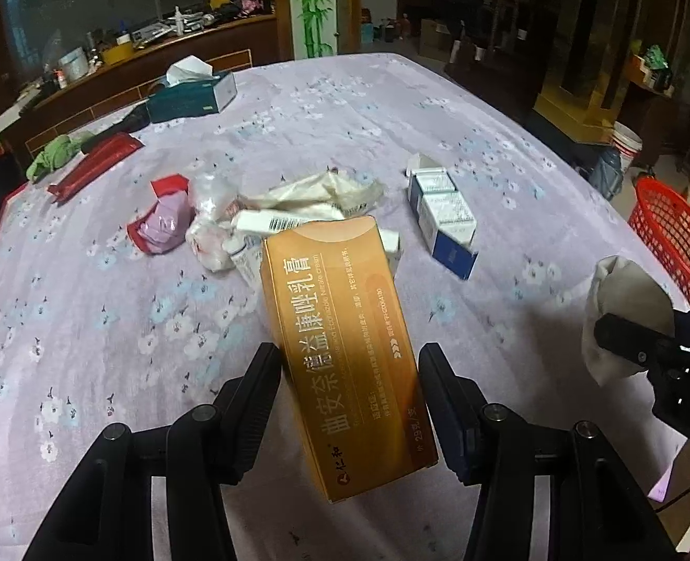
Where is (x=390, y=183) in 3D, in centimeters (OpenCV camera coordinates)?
(4.6, -9.9, 31.5)

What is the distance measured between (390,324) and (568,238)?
26.0 cm

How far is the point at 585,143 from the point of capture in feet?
5.05

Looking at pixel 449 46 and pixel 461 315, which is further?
pixel 449 46

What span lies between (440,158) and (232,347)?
299 mm

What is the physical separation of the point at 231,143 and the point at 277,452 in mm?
371

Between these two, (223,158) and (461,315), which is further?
(223,158)

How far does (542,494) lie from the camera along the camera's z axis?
136mm

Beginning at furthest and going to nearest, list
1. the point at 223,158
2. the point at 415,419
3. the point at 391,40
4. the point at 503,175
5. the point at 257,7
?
the point at 391,40
the point at 257,7
the point at 223,158
the point at 503,175
the point at 415,419

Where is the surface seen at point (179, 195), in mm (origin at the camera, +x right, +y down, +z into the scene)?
(-148, -74, 253)

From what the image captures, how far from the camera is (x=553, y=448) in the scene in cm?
6.2

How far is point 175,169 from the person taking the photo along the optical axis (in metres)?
0.35

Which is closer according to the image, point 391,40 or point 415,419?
point 415,419

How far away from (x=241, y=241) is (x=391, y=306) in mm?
136

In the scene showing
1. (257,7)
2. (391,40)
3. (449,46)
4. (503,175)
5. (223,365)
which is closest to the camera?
(223,365)

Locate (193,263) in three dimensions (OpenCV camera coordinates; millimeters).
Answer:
(-132, -14, 258)

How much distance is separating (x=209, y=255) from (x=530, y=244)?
0.28m

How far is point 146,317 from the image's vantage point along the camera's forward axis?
0.741 ft

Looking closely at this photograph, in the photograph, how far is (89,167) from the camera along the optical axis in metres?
0.36

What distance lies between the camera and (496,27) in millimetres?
2199

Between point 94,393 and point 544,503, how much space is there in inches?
12.71

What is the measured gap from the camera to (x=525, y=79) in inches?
78.84

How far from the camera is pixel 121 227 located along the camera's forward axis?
0.961 ft
